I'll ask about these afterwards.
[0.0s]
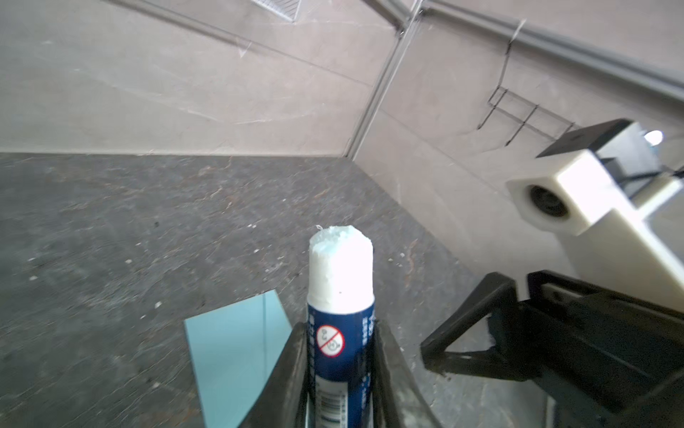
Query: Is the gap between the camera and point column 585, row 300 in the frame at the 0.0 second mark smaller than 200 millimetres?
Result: Yes.
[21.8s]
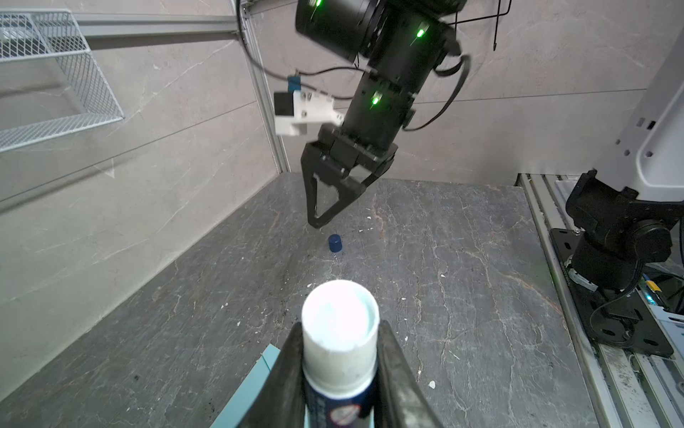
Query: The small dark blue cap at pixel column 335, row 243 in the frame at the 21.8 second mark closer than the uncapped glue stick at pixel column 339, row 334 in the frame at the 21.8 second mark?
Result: No.
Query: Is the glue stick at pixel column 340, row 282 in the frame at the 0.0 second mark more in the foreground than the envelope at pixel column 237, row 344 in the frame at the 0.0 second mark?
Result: Yes.
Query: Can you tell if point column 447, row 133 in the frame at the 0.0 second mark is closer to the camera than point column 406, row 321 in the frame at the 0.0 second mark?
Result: No.
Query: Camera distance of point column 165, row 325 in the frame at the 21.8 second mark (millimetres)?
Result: From the lens, point column 165, row 325 in the frame at the 21.8 second mark is about 399 millimetres away.
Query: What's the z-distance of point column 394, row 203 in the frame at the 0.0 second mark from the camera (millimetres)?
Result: Point column 394, row 203 in the frame at the 0.0 second mark sits 724 millimetres from the camera.
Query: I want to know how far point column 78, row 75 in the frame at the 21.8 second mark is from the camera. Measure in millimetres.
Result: Point column 78, row 75 in the frame at the 21.8 second mark appears at a camera distance of 362 millimetres.
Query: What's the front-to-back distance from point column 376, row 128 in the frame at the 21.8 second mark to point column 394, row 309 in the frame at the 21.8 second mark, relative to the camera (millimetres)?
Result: Compared with point column 376, row 128 in the frame at the 21.8 second mark, point column 394, row 309 in the frame at the 21.8 second mark is farther from the lens by 133 millimetres.
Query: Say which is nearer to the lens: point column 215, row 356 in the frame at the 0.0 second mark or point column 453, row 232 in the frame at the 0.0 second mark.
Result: Comparing how far point column 215, row 356 in the frame at the 0.0 second mark and point column 453, row 232 in the frame at the 0.0 second mark are from the camera, the nearer is point column 215, row 356 in the frame at the 0.0 second mark.
